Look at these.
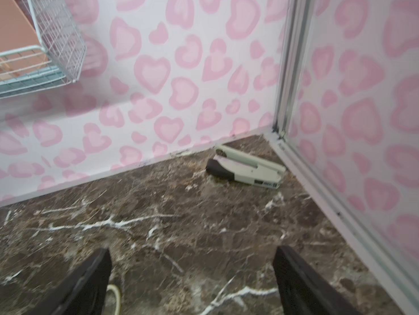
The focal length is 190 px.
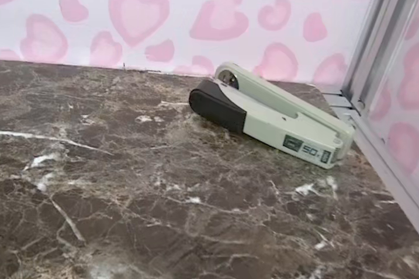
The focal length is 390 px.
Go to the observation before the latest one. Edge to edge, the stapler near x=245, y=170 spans 57 mm.
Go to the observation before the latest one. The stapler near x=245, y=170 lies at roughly 379 mm from the camera.
